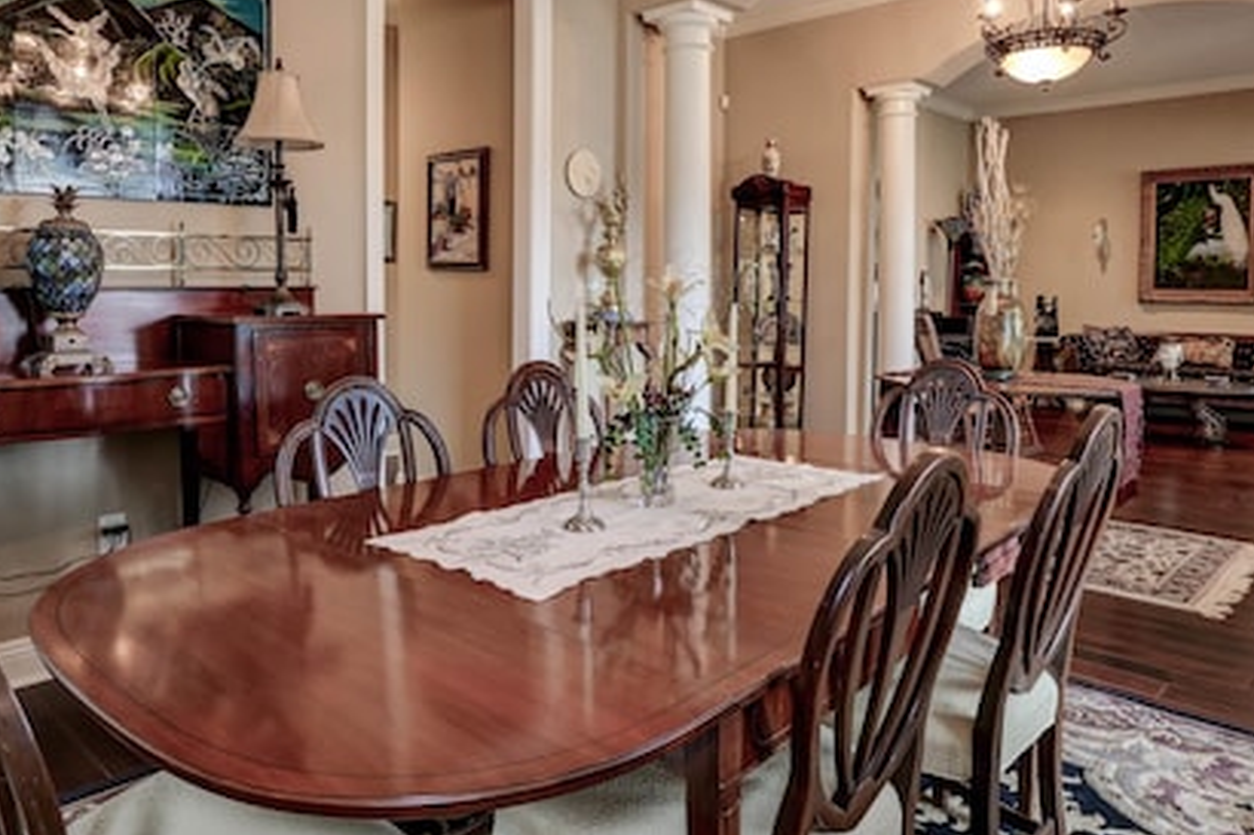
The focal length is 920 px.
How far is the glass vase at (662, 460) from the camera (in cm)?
191.7
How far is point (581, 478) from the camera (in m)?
1.767
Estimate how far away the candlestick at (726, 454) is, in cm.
212.7
